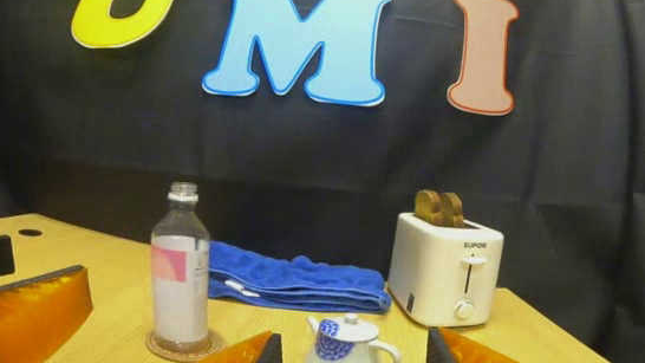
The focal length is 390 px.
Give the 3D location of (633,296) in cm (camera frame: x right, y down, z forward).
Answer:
(57.2, 24.9, 49.3)

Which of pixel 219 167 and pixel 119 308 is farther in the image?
pixel 219 167

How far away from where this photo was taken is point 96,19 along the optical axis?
65.6 cm

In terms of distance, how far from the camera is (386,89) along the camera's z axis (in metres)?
0.698

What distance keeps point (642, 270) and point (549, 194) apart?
276mm

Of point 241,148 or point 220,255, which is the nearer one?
point 220,255

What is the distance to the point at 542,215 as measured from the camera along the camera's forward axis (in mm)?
699

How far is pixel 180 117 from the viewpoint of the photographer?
2.290 feet

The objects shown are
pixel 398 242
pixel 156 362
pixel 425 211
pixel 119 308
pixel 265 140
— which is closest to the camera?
pixel 156 362

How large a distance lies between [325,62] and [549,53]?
520 mm

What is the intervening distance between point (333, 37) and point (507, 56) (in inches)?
15.03

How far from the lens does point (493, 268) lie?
48.2 cm

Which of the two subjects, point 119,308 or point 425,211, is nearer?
point 119,308

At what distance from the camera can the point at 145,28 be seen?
2.217 ft

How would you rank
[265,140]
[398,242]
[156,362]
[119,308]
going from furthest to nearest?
1. [265,140]
2. [398,242]
3. [119,308]
4. [156,362]

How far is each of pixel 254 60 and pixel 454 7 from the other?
0.447 metres

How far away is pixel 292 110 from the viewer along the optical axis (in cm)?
69.9

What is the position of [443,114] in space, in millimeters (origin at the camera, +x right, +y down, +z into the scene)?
(241, -153, 713)

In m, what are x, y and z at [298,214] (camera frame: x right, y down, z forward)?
(-0.047, 0.072, 0.717)

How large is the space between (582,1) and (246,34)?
32.23 inches

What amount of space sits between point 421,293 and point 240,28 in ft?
2.097

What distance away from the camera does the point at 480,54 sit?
2.321 ft

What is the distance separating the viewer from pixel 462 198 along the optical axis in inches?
28.44
